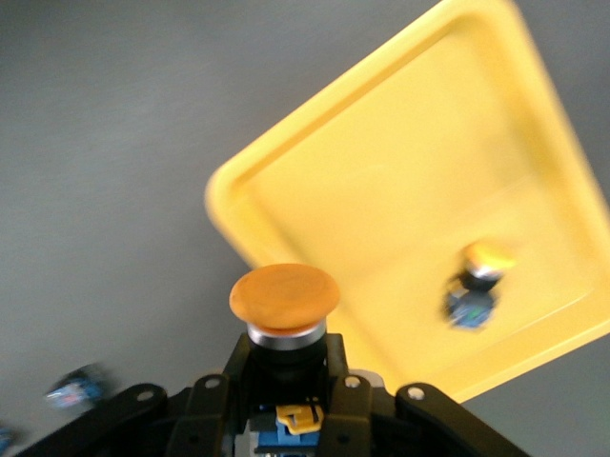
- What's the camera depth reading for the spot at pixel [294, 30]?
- Around 27.9 cm
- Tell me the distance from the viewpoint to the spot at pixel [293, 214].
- Around 33.4 cm
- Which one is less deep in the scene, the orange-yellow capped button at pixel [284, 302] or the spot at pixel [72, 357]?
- The orange-yellow capped button at pixel [284, 302]
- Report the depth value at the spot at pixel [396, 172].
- Around 31.8 cm
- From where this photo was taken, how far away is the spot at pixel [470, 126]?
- Around 30.2 cm
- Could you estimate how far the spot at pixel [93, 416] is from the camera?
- Around 10.1 cm
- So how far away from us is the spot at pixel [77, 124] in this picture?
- Around 30.8 cm
